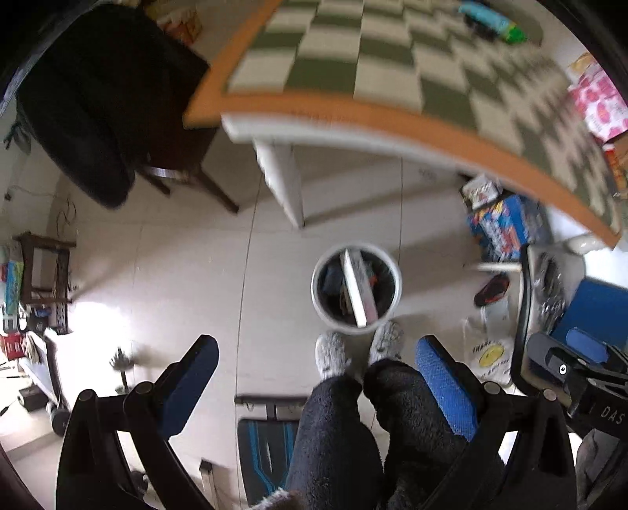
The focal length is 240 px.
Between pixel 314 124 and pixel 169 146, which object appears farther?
pixel 169 146

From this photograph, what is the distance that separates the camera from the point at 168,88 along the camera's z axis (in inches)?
19.41

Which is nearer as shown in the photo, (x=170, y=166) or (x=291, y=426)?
(x=170, y=166)

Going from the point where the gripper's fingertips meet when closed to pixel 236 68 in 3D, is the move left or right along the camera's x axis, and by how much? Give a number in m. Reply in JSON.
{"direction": "left", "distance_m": 0.093}

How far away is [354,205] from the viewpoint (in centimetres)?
92.8

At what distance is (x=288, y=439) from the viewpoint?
2.445ft

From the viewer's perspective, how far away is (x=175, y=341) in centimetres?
88.8

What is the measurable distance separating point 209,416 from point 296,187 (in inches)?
39.91

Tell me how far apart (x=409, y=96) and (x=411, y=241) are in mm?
781

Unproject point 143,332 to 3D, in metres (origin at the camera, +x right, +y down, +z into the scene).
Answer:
(-0.811, 0.308, 0.891)

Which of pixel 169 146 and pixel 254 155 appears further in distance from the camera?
pixel 254 155

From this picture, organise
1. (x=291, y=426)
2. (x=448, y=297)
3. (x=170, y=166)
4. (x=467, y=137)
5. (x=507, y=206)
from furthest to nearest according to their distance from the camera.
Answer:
1. (x=448, y=297)
2. (x=291, y=426)
3. (x=507, y=206)
4. (x=170, y=166)
5. (x=467, y=137)

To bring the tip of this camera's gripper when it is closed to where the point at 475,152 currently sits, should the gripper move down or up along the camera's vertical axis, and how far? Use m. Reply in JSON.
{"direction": "up", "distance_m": 0.155}

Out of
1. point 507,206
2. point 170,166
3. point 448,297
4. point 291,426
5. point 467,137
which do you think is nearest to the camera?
point 467,137

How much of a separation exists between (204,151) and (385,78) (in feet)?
1.749

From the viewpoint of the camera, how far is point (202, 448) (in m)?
0.836

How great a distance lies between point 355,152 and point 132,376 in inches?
60.38

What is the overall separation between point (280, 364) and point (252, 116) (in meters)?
0.866

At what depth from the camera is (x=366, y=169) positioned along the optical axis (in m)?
0.940

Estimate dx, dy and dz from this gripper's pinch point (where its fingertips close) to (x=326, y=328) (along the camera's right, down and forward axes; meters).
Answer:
(0.041, 0.198, 0.759)

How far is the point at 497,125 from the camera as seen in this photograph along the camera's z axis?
19.1 cm

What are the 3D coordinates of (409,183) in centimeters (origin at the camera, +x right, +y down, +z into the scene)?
(40.3, -36.0, 93.5)

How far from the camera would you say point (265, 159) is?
1.207ft

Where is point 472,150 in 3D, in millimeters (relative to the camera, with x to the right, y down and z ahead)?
(164, -122, 192)

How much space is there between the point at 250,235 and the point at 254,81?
755 mm

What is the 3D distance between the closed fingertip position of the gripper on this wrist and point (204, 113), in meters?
0.235

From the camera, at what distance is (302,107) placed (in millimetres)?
192
